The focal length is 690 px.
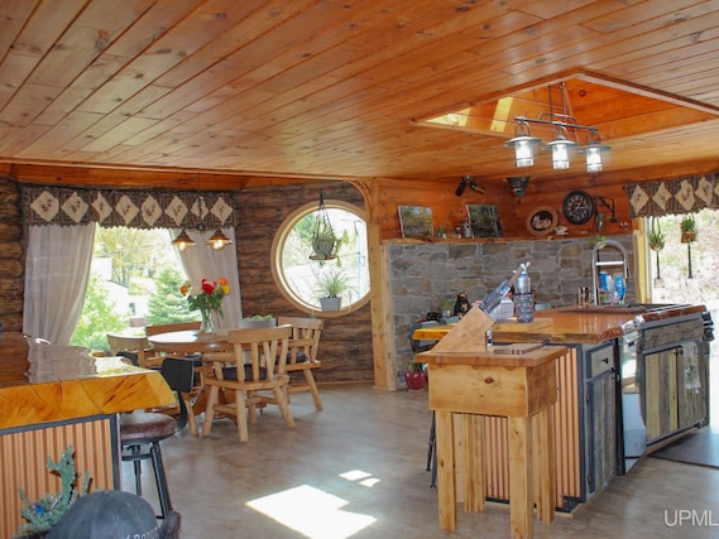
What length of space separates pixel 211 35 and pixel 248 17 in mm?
234

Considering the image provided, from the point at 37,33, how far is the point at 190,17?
1.95 ft

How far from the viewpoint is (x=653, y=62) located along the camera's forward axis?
10.5ft

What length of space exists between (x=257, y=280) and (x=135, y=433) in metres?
5.20

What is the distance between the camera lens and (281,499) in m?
3.88

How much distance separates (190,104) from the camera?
11.9 ft

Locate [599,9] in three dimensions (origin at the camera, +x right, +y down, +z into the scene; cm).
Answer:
(88, -95, 249)

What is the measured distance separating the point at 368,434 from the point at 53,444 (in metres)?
3.42

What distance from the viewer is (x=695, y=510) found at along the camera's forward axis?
3391 millimetres

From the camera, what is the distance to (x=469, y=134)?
4810mm

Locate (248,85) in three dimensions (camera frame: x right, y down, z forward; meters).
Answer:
(-0.53, -0.89, 3.32)

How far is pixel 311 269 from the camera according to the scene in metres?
7.94

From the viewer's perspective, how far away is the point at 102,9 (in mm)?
2309

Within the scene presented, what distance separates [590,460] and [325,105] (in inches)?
92.4

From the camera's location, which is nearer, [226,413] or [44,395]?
[44,395]

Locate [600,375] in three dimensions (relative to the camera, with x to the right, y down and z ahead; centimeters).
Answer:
(128, 56, 361)

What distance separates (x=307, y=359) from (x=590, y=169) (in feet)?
10.6

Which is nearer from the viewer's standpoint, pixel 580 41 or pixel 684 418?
pixel 580 41

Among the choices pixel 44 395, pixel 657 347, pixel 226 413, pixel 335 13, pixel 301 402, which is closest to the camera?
pixel 44 395

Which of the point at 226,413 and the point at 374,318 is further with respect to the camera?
the point at 374,318

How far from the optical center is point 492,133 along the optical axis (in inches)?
189

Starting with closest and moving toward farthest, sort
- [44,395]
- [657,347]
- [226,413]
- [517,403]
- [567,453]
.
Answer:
[44,395], [517,403], [567,453], [657,347], [226,413]

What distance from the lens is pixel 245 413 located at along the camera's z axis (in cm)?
533
